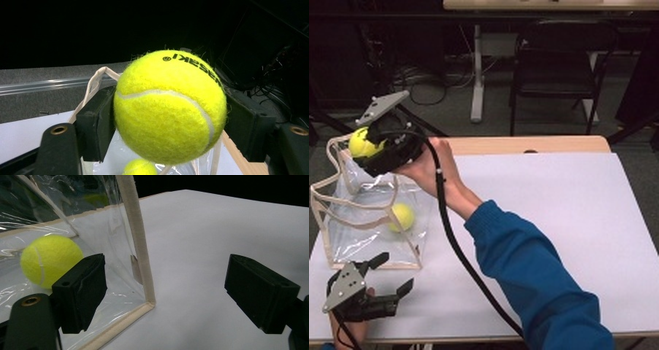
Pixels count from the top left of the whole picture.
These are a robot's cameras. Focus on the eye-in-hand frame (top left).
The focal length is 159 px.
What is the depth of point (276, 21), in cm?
98.3
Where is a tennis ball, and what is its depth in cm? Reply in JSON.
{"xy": [169, 107], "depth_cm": 7.0}
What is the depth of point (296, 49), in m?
1.449
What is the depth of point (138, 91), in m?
0.075
